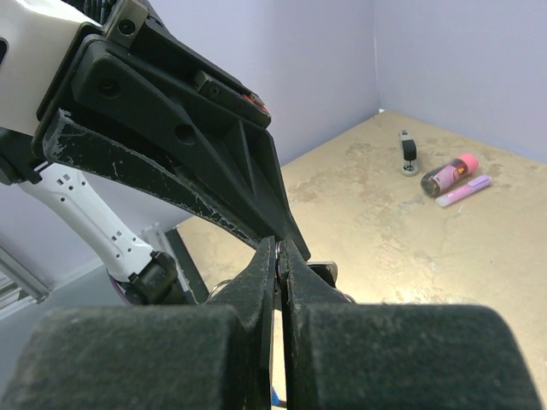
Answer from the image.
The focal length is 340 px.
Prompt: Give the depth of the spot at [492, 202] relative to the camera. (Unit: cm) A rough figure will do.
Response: 64 centimetres

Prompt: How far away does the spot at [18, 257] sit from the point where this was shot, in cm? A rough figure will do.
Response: 73 centimetres

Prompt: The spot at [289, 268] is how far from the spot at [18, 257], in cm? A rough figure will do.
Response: 85 centimetres

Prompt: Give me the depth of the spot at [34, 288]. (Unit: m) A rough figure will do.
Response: 0.75 metres

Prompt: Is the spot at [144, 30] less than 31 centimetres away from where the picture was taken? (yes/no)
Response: yes

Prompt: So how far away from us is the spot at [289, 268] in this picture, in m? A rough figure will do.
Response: 0.11 metres

